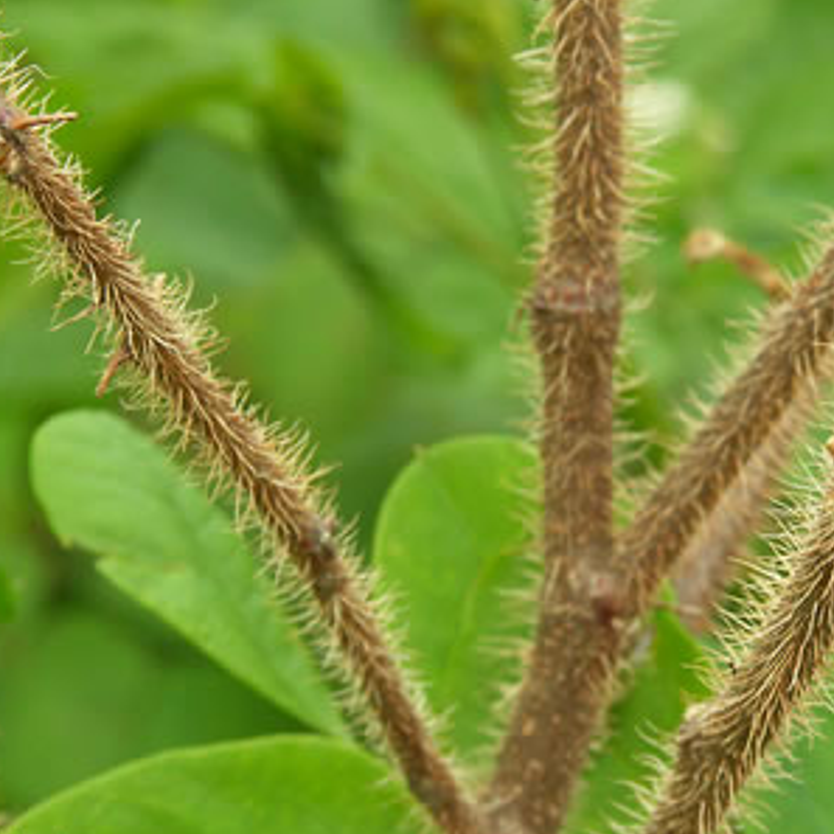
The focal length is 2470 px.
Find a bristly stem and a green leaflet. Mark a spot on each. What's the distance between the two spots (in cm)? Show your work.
Bristly stem: pixel (790, 349), depth ≈ 21.9 cm
Green leaflet: pixel (172, 554), depth ≈ 24.0 cm
Offset across the image ≈ 6.2 cm
Depth offset = 24.0 − 21.9 = 2.1 cm
Distance = √(offset across the image² + depth offset²) = √(6.2² + 2.1²) = 6.5 cm
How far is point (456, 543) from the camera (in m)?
0.240
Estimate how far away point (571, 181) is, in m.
0.216
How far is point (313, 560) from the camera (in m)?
0.203
